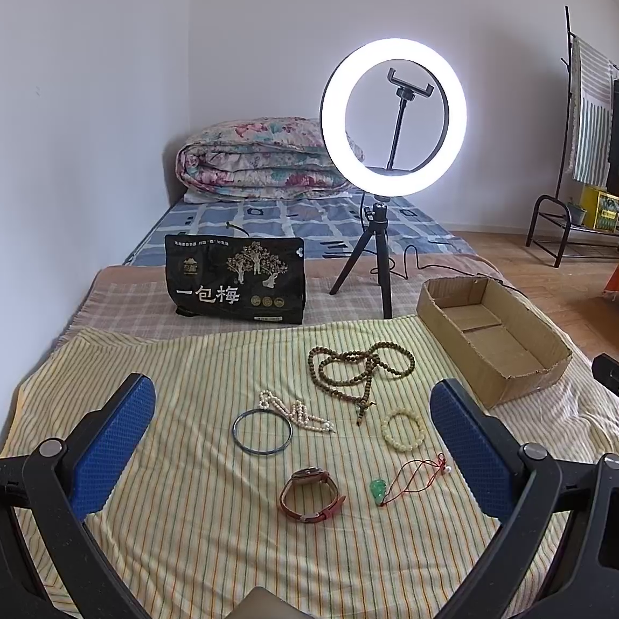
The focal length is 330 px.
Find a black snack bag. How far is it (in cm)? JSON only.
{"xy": [237, 281], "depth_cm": 54.1}
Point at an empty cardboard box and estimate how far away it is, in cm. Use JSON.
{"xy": [493, 338], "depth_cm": 49.4}
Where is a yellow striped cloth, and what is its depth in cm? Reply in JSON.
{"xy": [192, 526], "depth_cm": 25.1}
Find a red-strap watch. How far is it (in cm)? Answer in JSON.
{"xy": [310, 494], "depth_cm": 29.2}
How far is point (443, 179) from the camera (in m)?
1.826
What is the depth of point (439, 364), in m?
0.454
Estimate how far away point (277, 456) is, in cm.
33.3
